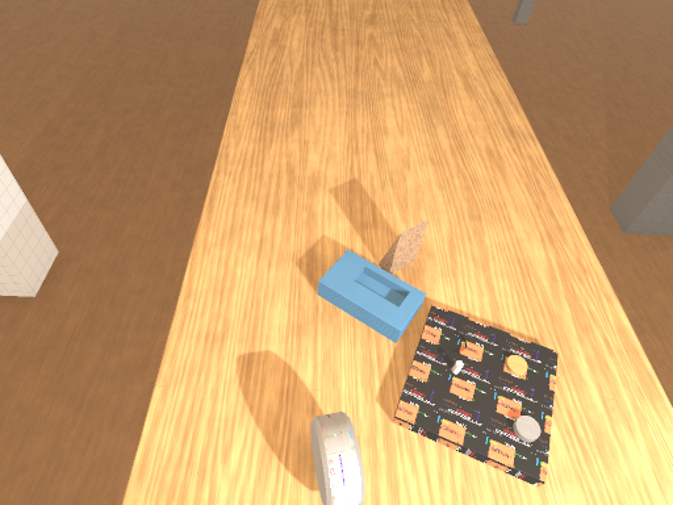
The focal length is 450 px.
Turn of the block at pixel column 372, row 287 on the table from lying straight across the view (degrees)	34
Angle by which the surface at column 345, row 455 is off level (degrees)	11
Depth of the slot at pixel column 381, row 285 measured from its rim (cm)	1.6
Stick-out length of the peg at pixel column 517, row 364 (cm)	0.6
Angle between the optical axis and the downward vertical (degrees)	41
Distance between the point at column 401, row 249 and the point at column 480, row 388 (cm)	20.0
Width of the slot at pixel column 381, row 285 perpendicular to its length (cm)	3.0
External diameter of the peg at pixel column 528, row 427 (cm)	2.6
